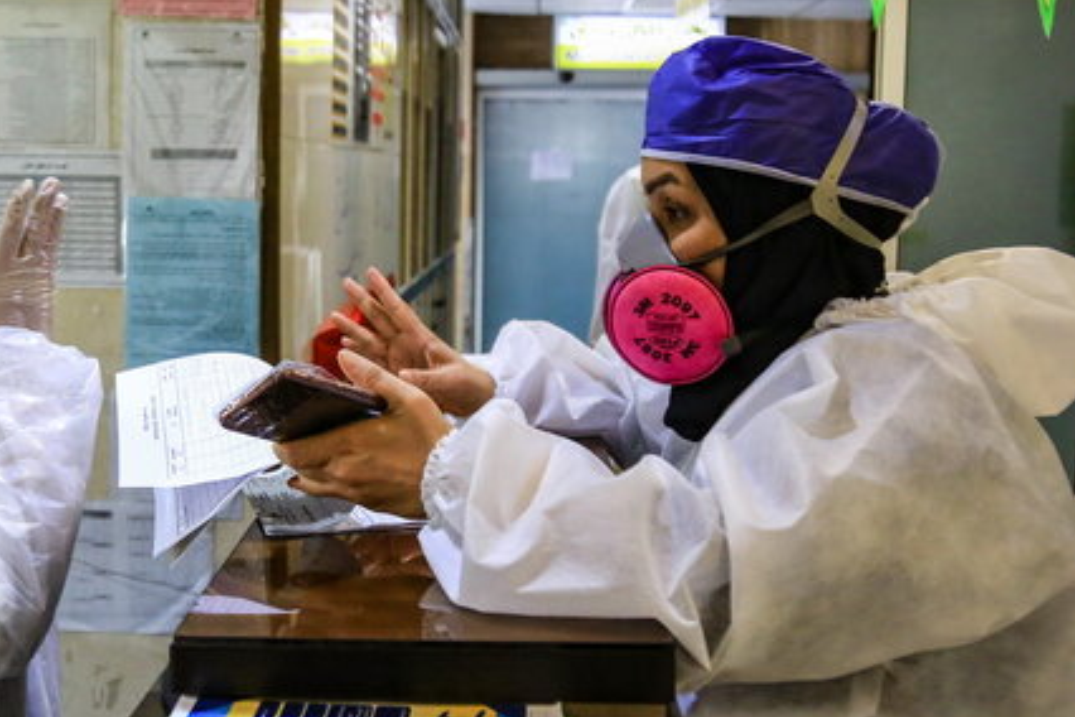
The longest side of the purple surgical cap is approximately 0.22 metres.
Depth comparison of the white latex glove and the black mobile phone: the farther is the white latex glove.
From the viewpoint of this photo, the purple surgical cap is 1.68 metres away.
